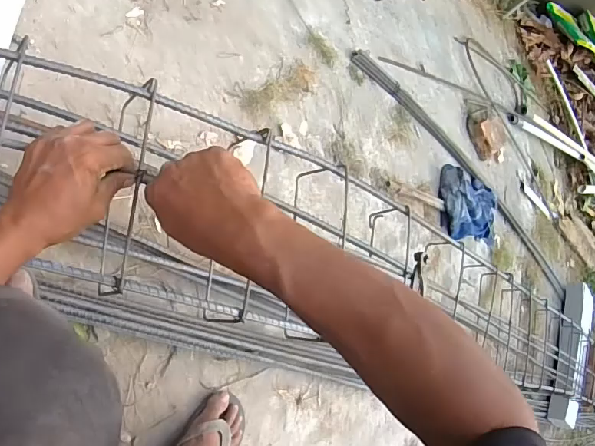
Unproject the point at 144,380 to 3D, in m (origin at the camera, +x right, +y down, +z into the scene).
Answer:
(-0.222, 0.234, 0.647)

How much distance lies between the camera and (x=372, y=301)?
1.039ft

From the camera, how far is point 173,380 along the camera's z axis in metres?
0.681

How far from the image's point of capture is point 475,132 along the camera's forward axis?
4.522 ft

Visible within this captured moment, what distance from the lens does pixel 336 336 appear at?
329mm

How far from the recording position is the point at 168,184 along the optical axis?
38.5cm

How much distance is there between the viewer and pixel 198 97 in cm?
77.1

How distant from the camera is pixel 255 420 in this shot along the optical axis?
30.17 inches

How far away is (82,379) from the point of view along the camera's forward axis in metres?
0.166

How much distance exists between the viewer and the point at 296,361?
2.680 ft
